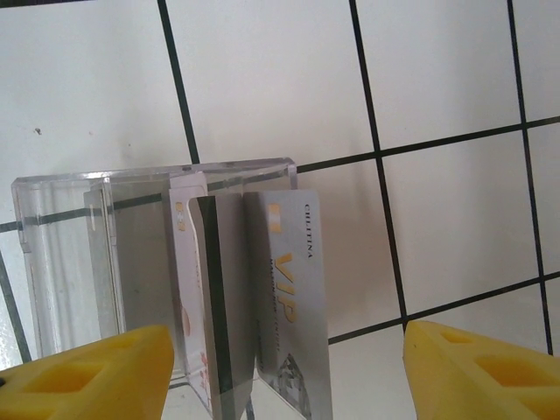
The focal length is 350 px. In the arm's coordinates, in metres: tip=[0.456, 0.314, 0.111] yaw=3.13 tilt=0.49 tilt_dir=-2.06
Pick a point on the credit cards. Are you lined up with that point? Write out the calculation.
Credit cards: at (290, 298)
Spot straight below the gripper: (258, 296)
Error right in the picture: about 0.009 m
Error up in the picture: about 0.002 m
Picture right, in the arm's axes = (cos(yaw), sin(yaw)) = (cos(3.13), sin(3.13)) = (-1.000, 0.012)
Picture up, in the arm's axes = (-sin(yaw), cos(yaw)) = (-0.012, -1.000)
Move = error right * picture right + error up * picture up = 0.009 * (-1.000, 0.012) + 0.002 * (-0.012, -1.000) = (-0.009, -0.002) m
Goal = tip + move = (0.456, 0.314) + (-0.009, -0.002) = (0.447, 0.312) m
Length of the move = sqrt((-0.009)^2 + (-0.002)^2) = 0.009 m
Lined up (within 0.02 m)? 0.009 < 0.02, so yes
